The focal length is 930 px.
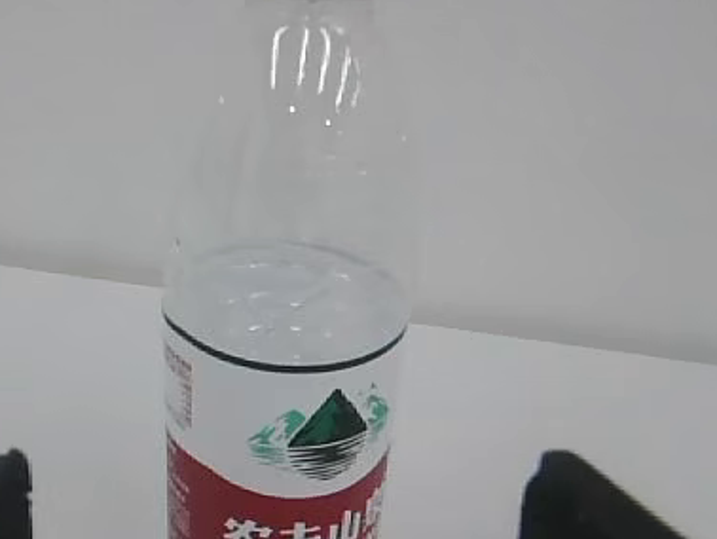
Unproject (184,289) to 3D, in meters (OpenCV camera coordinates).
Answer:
(-0.042, 0.005, 0.221)

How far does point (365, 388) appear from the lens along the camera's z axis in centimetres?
22.8

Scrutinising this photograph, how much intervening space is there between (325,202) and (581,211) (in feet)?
0.948

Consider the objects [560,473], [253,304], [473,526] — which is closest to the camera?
[560,473]

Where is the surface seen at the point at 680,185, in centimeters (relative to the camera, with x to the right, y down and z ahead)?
(15.2, -4.0, 46.1)

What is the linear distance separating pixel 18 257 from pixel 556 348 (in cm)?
30.2

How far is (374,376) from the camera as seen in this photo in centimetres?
22.9

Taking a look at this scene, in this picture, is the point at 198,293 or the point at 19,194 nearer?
the point at 198,293

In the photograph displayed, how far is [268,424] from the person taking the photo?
224 mm

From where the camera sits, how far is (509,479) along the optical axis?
387 millimetres

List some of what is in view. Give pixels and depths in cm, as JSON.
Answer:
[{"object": "bottle", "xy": [287, 445], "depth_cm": 22.8}]

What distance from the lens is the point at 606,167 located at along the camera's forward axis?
0.460m

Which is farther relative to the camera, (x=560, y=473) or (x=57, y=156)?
(x=57, y=156)

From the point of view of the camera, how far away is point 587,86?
44.2 cm

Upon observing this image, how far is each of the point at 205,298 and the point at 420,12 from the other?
257 millimetres

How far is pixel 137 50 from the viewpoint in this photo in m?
0.455

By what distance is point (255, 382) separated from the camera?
0.720 ft

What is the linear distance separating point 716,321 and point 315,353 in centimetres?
33.7
